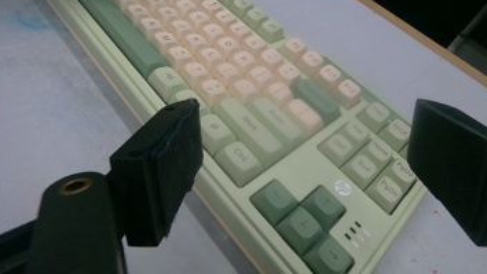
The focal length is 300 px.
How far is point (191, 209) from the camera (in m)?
0.162
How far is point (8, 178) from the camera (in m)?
0.145
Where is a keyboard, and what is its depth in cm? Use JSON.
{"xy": [308, 187], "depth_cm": 16.7}
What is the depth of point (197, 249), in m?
0.149
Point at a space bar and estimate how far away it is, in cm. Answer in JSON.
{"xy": [143, 55], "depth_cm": 19.3}
